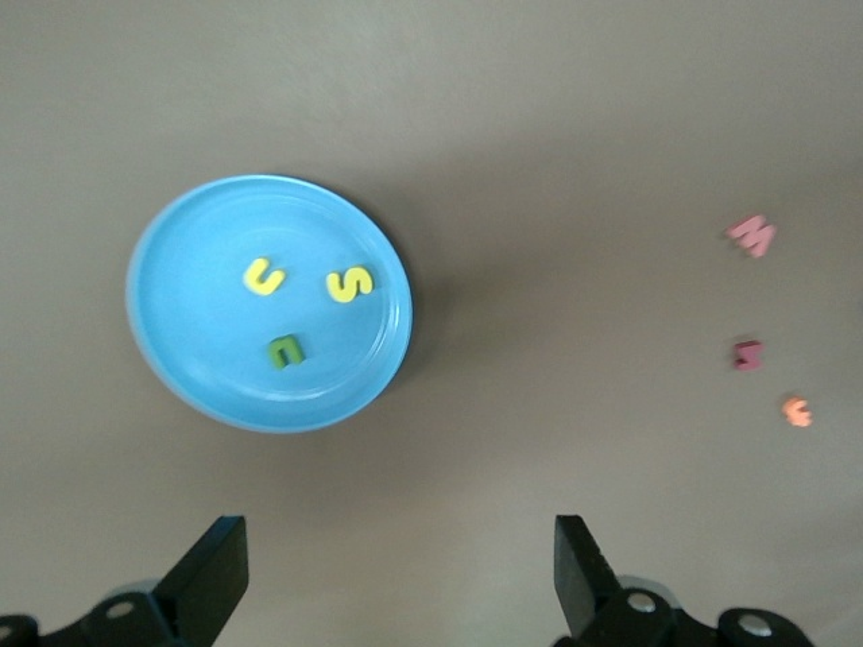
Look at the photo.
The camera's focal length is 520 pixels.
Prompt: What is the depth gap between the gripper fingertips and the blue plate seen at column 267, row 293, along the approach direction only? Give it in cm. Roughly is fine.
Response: 22 cm from the fingertips.

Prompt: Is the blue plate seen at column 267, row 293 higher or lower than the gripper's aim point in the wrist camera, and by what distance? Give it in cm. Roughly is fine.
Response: Should be 7 cm up.

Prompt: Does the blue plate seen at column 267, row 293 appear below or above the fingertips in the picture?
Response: In the picture, the blue plate seen at column 267, row 293 is above the fingertips.

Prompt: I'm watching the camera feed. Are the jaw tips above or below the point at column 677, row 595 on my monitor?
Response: The jaw tips appear above the point at column 677, row 595 in the shot.

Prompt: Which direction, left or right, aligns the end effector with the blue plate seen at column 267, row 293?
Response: Left!

